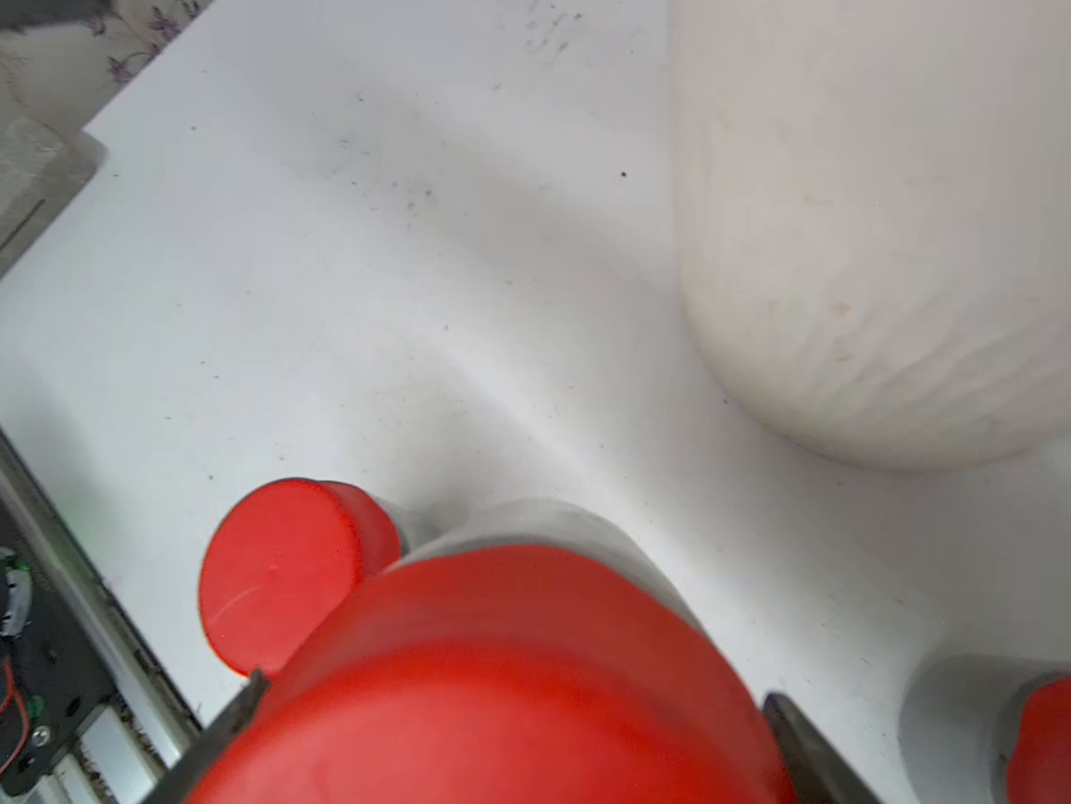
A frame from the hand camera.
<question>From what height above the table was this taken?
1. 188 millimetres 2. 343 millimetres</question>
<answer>2</answer>
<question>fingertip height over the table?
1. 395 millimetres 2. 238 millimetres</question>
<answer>2</answer>
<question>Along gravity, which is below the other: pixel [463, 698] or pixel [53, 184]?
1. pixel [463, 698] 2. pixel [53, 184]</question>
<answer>2</answer>
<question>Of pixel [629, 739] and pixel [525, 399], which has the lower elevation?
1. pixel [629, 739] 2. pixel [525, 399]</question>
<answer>2</answer>
